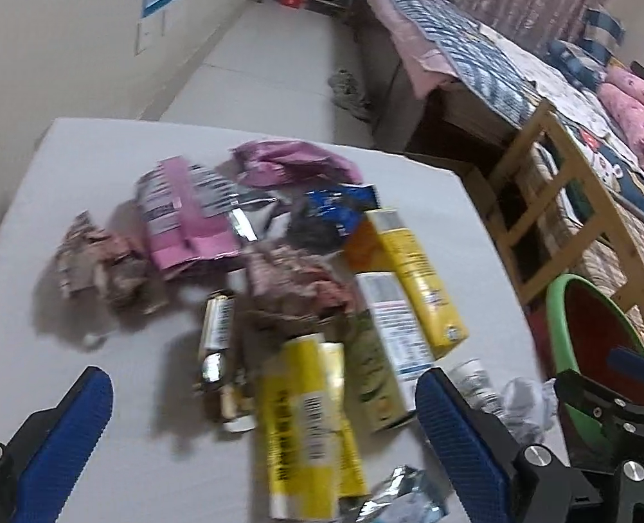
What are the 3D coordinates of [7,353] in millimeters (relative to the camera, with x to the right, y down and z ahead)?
(-220, 66, 209)

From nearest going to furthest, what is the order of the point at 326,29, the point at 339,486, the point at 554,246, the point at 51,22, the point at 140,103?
the point at 339,486
the point at 51,22
the point at 554,246
the point at 140,103
the point at 326,29

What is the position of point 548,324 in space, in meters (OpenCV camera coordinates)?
(0.258, 0.069, 0.390)

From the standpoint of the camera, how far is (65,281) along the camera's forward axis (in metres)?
0.222

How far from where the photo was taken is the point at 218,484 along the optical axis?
8.55 inches

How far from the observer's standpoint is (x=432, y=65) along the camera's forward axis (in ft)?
2.956

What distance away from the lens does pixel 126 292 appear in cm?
24.3

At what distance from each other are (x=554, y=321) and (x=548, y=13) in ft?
11.012

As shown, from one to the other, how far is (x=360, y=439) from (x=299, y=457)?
6.5 cm

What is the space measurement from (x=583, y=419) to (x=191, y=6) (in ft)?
4.714

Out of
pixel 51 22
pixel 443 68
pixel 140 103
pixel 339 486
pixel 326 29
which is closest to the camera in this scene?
pixel 339 486

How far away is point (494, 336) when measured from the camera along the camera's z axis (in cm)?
38.2

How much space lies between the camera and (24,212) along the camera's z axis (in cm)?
28.0

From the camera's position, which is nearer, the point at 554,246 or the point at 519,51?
the point at 554,246

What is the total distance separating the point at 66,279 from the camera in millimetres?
222

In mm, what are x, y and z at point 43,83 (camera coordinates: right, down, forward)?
(-431, -291, 468)

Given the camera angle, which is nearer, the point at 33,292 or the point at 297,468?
the point at 297,468

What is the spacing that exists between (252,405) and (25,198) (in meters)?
0.280

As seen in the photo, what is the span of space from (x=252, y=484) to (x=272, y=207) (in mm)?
219

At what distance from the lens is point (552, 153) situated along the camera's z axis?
89.5 cm

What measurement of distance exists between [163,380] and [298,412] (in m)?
0.096

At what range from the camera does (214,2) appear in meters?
1.337

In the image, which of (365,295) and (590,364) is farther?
(590,364)
